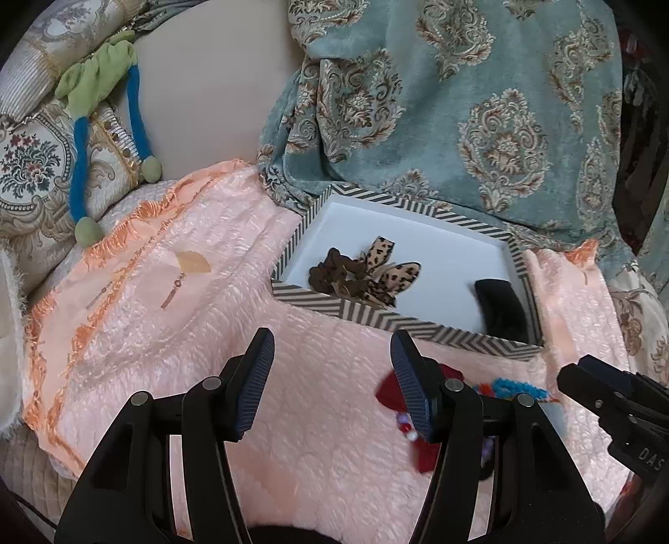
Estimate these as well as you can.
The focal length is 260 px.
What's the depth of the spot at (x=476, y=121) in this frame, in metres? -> 0.360 meters.
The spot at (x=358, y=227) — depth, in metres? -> 0.389 meters.
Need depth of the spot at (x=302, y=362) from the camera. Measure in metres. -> 0.232 meters.
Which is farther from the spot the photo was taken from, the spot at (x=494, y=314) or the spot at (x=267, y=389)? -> The spot at (x=494, y=314).
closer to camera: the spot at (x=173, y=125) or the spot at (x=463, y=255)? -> The spot at (x=463, y=255).
